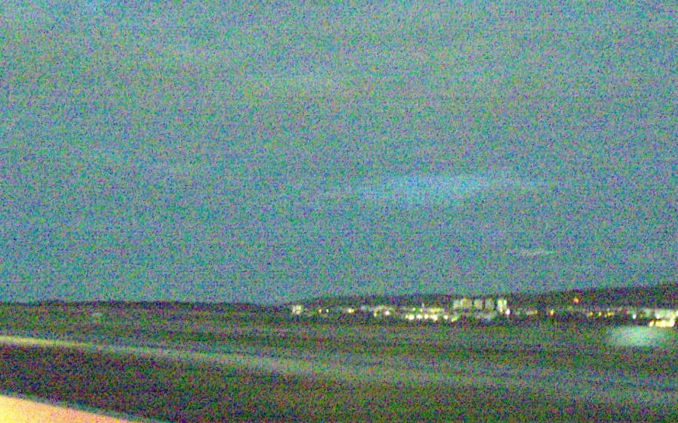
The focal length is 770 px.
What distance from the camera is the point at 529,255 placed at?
2853 cm

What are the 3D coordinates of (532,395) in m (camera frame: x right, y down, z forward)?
(3.68, 3.37, 14.14)

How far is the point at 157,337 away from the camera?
42421 mm

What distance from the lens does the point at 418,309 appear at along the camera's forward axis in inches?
172

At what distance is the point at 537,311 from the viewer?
2779 cm

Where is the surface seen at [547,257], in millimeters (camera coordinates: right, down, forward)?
(7690, 1616, 27801)

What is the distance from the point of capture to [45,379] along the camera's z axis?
7975 mm

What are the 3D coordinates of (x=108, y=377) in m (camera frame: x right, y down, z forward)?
(-2.40, 1.72, 8.40)

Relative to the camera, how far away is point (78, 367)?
9.97 metres

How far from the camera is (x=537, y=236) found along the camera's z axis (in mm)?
28126

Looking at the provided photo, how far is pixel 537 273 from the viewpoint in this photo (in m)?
27.9

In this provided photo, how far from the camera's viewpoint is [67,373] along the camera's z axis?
8.98 metres
